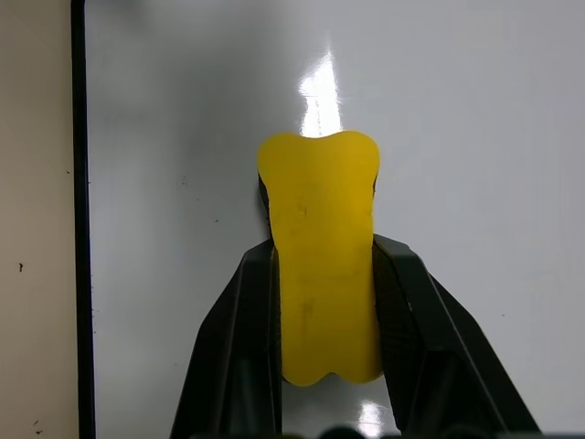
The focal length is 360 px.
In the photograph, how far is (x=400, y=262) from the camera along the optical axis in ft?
0.256

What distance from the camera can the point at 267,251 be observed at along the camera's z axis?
0.087 meters

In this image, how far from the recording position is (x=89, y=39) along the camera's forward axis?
0.416ft

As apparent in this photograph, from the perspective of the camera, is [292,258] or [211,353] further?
[292,258]

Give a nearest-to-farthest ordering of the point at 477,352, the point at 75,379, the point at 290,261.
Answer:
the point at 477,352, the point at 290,261, the point at 75,379

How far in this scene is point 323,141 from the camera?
0.319ft

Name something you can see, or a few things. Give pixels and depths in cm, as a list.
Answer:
- yellow eraser (320, 266): 8.7 cm

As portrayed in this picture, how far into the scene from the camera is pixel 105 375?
0.361 feet

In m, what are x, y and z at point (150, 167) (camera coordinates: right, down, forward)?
(-0.046, -0.017, 0.121)

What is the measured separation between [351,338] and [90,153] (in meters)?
0.102

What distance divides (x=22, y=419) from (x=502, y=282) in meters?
0.157

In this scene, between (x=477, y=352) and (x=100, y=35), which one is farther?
(x=100, y=35)

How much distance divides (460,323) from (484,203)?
0.252 feet

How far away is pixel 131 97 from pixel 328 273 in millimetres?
93

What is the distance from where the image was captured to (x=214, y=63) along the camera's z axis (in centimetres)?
12.9

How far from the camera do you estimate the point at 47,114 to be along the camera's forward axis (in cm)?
12.0

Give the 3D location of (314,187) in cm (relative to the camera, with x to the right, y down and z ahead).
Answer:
(0.7, -0.8, 9.3)

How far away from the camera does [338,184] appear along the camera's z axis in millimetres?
94
